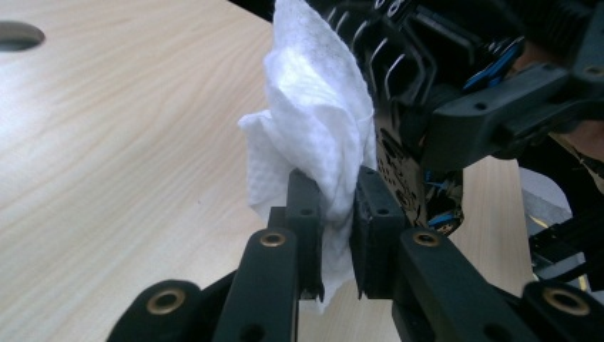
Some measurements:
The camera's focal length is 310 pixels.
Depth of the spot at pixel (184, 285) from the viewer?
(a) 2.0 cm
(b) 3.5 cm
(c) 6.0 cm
c
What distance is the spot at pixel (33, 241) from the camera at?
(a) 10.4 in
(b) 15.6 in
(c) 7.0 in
c
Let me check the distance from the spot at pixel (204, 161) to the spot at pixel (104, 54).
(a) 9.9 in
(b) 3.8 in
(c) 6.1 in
c
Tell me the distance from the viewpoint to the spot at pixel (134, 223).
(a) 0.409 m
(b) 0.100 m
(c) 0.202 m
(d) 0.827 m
c
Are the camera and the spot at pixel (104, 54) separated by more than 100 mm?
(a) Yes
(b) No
a
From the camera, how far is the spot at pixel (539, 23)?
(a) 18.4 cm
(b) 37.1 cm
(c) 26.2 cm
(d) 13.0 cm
d
